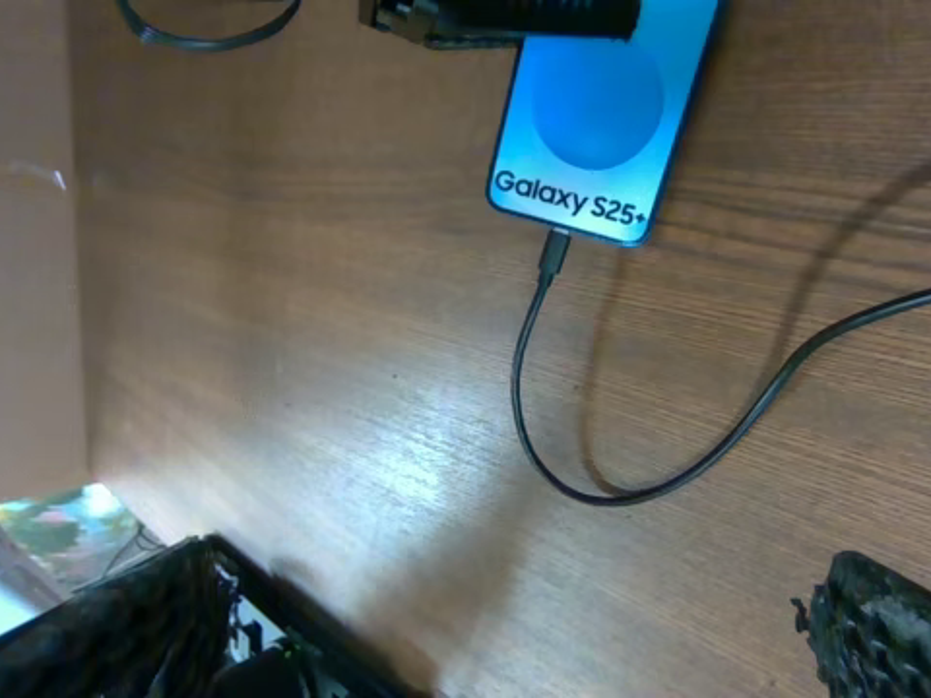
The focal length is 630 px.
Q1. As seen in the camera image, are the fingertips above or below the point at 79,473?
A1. Below

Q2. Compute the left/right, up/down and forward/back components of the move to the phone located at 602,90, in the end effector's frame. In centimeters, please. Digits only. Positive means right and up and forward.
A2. [3.1, 6.0, 22.0]

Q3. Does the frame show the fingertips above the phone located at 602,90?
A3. No

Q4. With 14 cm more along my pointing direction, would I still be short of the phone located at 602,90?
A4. Yes

